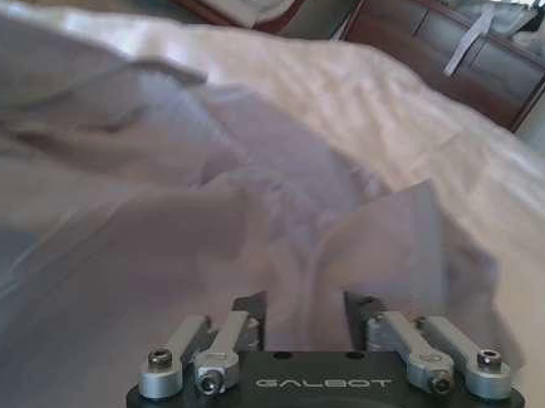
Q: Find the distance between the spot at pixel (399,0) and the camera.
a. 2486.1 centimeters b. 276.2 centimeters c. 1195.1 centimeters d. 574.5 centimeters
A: b
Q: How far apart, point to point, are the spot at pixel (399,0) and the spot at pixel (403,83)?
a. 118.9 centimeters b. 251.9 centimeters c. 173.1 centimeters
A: c
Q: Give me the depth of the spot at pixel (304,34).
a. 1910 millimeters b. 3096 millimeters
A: b
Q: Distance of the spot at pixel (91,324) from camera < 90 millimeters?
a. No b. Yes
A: a
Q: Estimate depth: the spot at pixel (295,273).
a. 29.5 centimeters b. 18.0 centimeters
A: a
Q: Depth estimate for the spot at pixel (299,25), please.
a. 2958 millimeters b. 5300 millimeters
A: a
